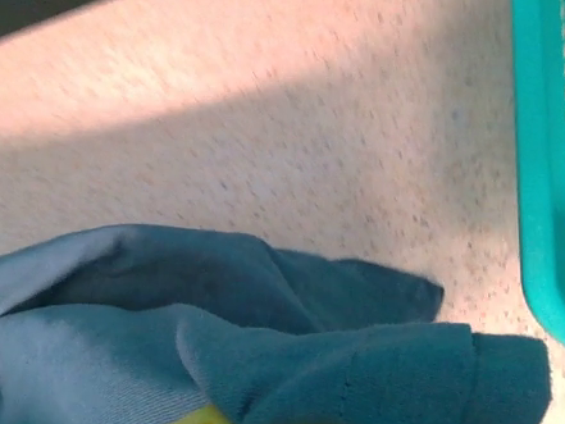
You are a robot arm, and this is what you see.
### How far is pixel (x=45, y=187) from where the picture was taken?
43.2cm

### How far is pixel (x=246, y=36) from where the picture was taken?
42.6cm

### How far is pixel (x=340, y=135) from where the picture was taken?
38.0cm

### How far is pixel (x=423, y=85) from where the picture was taken?
37.6cm

### How far is pixel (x=470, y=78) from where the picture was taken?
36.9cm

### How far is pixel (x=96, y=4) from where the picture was taken?
48.0cm

